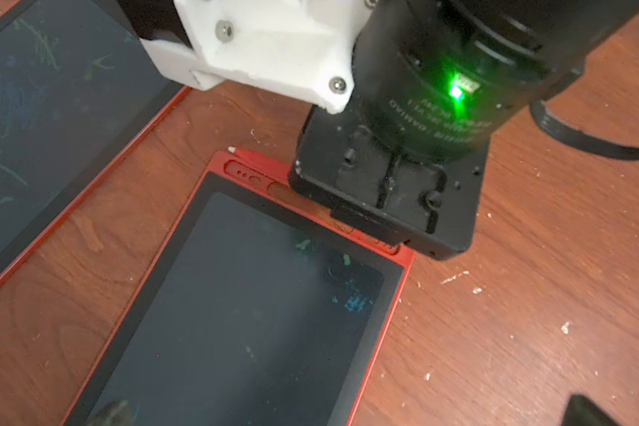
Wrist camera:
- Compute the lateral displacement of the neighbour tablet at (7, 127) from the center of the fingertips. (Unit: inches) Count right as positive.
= -8.9
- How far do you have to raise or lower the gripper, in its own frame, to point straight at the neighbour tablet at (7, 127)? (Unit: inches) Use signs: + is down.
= 0.8
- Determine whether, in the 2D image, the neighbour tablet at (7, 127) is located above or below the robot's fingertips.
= above
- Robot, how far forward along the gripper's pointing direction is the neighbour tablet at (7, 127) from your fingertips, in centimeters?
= 20.2
